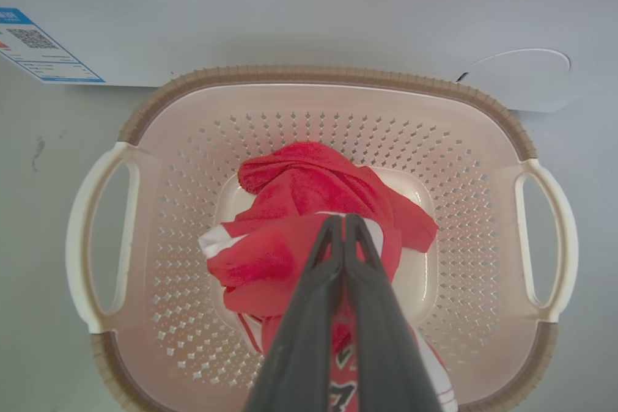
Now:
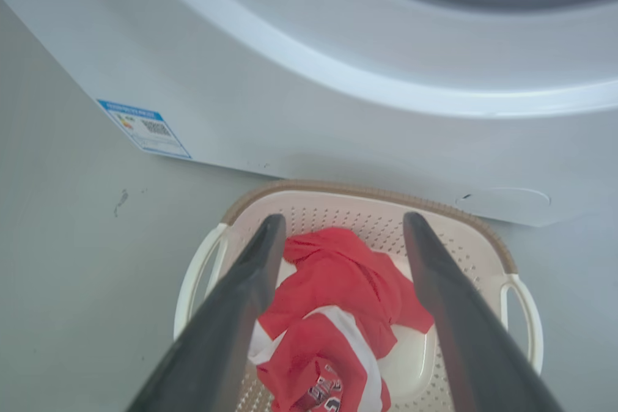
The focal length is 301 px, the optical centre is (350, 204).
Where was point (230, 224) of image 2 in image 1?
[132, 142]
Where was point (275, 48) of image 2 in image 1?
out of view
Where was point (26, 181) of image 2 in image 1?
out of view
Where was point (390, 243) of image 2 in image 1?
[372, 153]
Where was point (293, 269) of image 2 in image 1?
[254, 196]
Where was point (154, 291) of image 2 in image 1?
[98, 249]
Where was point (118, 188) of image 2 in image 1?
[29, 135]
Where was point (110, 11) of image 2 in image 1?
out of view
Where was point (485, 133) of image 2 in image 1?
out of view
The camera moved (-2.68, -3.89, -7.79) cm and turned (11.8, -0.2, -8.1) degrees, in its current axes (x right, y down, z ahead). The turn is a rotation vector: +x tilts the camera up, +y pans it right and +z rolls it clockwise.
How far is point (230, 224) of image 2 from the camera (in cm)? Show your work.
Same point in image 1: (132, 142)
Lens distortion: small
Without the rotation = (132, 142) rotated by (-11.8, 0.2, 8.1) degrees = (146, 176)
Disparity in x = 146 − 230 = -84 px
Pixels from centre = 146 − 350 = -204 px
Depth = (focal length × move right − pixels from centre × move ahead) ÷ disparity = (301 × (-2.68) − (-204) × (-7.79)) ÷ (-84) = (-806.68 − 1589.16) ÷ (-84) = -2395.84 ÷ (-84) = 28.5 cm
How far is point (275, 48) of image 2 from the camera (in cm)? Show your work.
Same point in image 1: out of view, so can't triangulate
Depth ≈ 22.7 cm
